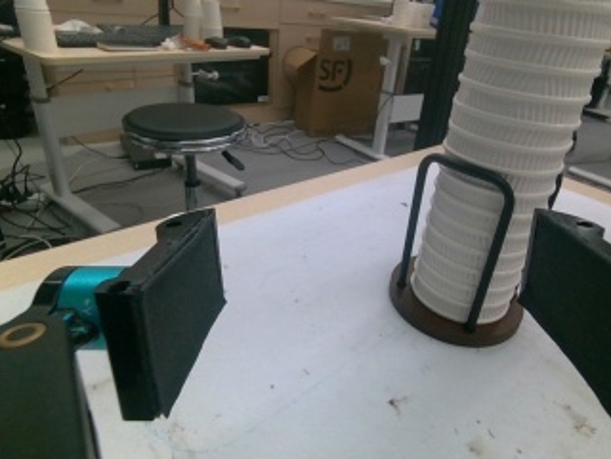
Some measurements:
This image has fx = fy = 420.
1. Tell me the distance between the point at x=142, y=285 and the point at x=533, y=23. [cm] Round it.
About 23 cm apart.
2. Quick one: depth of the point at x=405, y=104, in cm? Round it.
About 235 cm.
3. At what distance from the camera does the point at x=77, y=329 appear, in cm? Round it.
Its depth is about 8 cm.
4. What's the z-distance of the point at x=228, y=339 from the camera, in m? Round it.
Somewhere near 0.29 m.
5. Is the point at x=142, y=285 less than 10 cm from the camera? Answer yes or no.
Yes
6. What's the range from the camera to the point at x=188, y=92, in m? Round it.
It's 1.86 m away.
